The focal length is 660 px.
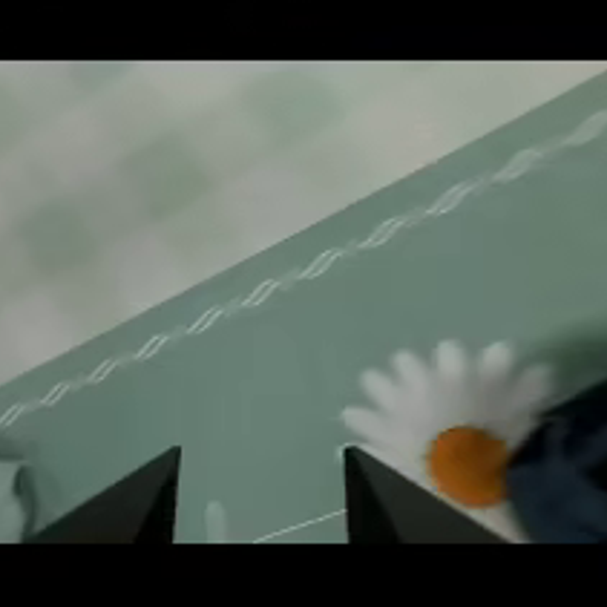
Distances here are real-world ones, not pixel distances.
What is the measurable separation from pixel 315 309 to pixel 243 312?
0.128 ft

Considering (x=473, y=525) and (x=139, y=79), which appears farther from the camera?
(x=139, y=79)

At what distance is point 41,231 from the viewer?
37.8 centimetres

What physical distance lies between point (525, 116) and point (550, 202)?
0.141ft

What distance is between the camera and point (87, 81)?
1.235 feet

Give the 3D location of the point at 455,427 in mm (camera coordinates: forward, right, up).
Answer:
(327, 75, -61)

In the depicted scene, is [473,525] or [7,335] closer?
[473,525]

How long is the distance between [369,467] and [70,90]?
0.30 meters

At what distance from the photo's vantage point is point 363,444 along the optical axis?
336 millimetres

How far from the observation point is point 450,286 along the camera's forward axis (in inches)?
13.01

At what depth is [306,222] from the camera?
0.35 metres

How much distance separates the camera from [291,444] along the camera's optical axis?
1.126 ft

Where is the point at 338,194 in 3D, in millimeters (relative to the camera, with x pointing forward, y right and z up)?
(345, 18, 56)

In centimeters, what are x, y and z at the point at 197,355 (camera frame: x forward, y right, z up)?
(35.6, -5.8, -2.8)

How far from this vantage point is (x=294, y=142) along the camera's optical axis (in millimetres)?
352

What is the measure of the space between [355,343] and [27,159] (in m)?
0.22

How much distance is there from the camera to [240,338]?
351 mm

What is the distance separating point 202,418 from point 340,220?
0.13 m

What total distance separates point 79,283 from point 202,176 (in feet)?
0.31

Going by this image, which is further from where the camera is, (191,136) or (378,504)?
(191,136)

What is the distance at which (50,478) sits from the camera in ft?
1.23
